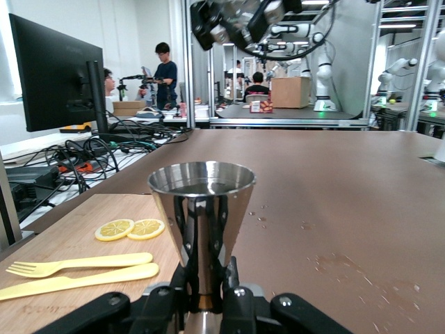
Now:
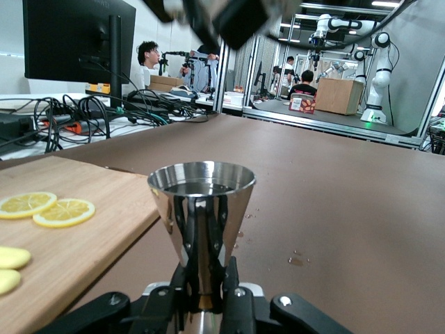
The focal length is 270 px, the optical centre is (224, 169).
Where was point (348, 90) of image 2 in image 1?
[298, 86]
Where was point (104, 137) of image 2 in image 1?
[114, 171]
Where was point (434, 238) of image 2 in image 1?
[388, 195]
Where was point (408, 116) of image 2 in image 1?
[353, 101]
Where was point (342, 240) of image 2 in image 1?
[330, 209]
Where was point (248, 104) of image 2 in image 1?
[214, 115]
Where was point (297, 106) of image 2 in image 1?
[256, 108]
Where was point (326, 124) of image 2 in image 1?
[286, 121]
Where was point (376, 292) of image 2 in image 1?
[359, 234]
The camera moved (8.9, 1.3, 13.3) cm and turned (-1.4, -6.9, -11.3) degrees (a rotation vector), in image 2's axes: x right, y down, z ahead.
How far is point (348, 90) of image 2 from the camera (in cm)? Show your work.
Match in image 1: (298, 86)
Lens distortion: small
Corrected for the turn = (298, 86) rotated by (1.4, 6.9, 11.3) degrees = (351, 95)
Parallax in y = 95 − 90 = 5 px, too small to triangulate
Depth by eye ≈ 268.5 cm
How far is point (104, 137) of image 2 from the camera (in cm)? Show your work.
Match in image 1: (114, 171)
Lens distortion: small
Corrected for the turn = (114, 171) rotated by (1.4, 6.9, 11.3) degrees = (152, 147)
Parallax in x = 152 − 104 = 48 px
Pixels from centre = 152 − 224 = -72 px
Depth = (focal length × move right − pixels from centre × move ahead) ÷ parallax = (270 × 8.9 − (-72) × 13.3) ÷ 48 = (2403 − (-957.6)) ÷ 48 = 3360.6 ÷ 48 = 70.0 cm
